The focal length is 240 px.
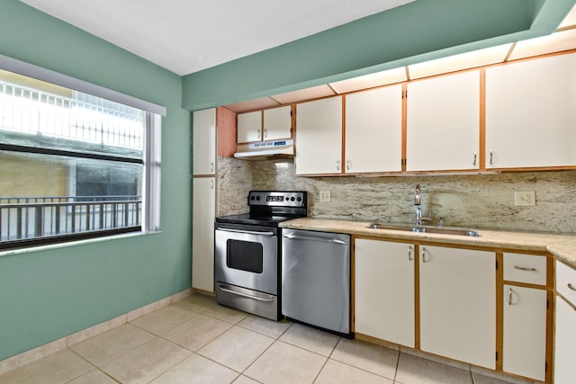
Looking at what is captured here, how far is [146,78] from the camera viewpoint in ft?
8.15

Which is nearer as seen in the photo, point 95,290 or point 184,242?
point 95,290

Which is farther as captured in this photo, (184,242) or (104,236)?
(184,242)

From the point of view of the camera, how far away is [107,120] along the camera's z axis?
2285 mm

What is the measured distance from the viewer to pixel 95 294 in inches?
82.4

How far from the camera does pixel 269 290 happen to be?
233 centimetres

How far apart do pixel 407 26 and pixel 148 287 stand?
10.5 feet

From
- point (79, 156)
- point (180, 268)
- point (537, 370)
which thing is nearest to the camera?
point (537, 370)

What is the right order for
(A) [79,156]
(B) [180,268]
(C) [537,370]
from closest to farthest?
1. (C) [537,370]
2. (A) [79,156]
3. (B) [180,268]

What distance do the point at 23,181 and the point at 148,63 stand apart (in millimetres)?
1514

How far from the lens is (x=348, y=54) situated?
193 cm

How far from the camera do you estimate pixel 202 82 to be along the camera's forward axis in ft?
8.84

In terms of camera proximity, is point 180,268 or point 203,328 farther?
point 180,268

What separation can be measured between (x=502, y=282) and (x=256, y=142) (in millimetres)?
2437

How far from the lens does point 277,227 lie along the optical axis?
2311mm

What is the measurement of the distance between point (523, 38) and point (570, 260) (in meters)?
1.31

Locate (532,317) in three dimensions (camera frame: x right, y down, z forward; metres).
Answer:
(1.45, 0.74, 1.45)

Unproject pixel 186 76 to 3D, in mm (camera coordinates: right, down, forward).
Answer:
(-1161, -1321, 2809)

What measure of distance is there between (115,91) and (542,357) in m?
3.65

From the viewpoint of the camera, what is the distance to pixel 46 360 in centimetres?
176

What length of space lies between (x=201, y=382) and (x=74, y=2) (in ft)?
8.89

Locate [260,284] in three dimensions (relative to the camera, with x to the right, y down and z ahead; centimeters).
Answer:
(-27, 90, 238)

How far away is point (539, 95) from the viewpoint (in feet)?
5.46
